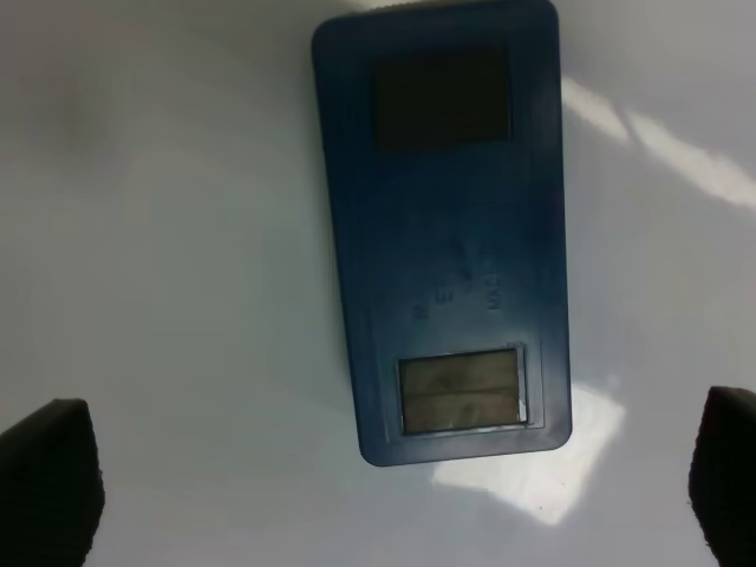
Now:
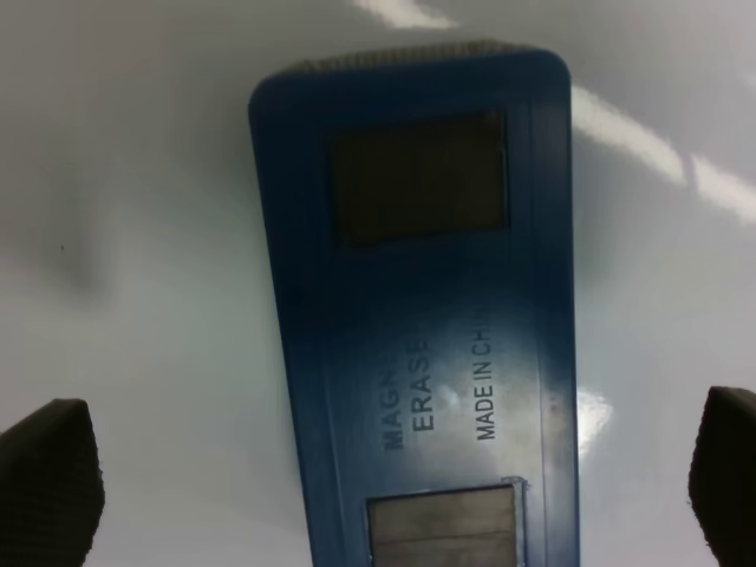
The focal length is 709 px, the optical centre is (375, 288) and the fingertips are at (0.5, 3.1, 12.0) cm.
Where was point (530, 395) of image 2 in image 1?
[529, 275]
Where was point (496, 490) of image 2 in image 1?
[502, 353]
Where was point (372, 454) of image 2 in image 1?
[403, 322]
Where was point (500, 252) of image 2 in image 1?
[504, 160]
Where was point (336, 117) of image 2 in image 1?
[378, 48]
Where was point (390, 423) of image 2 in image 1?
[417, 297]
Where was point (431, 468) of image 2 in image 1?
[450, 334]
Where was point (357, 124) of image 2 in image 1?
[394, 53]
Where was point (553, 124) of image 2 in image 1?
[546, 53]
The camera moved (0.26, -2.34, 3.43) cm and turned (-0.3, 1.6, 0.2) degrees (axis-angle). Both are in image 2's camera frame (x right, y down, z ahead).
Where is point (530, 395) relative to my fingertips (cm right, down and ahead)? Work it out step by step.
Match in image 1: (529, 275)
Lens distortion: small
Without the rotation = (529, 275) rotated by (0.3, -1.6, -0.2) degrees = (508, 271)
Shift in y = 271 - 395 = -124 px
Pixels from centre = 271 - 288 = -17 px
Depth = (focal length * move down - pixels from centre * move ahead) / shift = (709 * (-2.34) - (-17) * 3.43) / (-124) = (-1659.06 - (-58.31)) / (-124) = -1600.75 / (-124) = 12.9 cm
Right of the camera = (x - centre x) * depth / focal length = (530 - 375) * 12.9 / 709 = 2.8 cm
Down from the camera = (y - centre y) * depth / focal length = (395 - 288) * 12.9 / 709 = 1.9 cm
Offset = (right, down, depth) - fingertips = (2.8, 1.9, 12.9) - (0.5, 3.1, 12.0) = (2.3, -1.2, 0.9) cm
Is that point where the fingertips would close? maybe
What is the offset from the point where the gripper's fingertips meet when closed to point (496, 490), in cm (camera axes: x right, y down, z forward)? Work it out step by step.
Match in image 1: (502, 353)
Lens distortion: small
Without the rotation = (502, 353) rotated by (0.3, -1.6, -0.2) degrees = (482, 349)
Shift in y = 349 - 490 = -141 px
Pixels from centre = 349 - 288 = 61 px
Depth = (focal length * move down - pixels from centre * move ahead) / shift = (709 * (-2.34) - 61 * 3.43) / (-141) = (-1659.06 - 209.23) / (-141) = -1868.29 / (-141) = 13.3 cm
Right of the camera = (x - centre x) * depth / focal length = (496 - 375) * 13.3 / 709 = 2.3 cm
Down from the camera = (y - centre y) * depth / focal length = (490 - 288) * 13.3 / 709 = 3.8 cm
Offset = (right, down, depth) - fingertips = (2.3, 3.8, 13.3) - (0.5, 3.1, 12.0) = (1.8, 0.7, 1.3) cm
Is that point where the fingertips would close? maybe
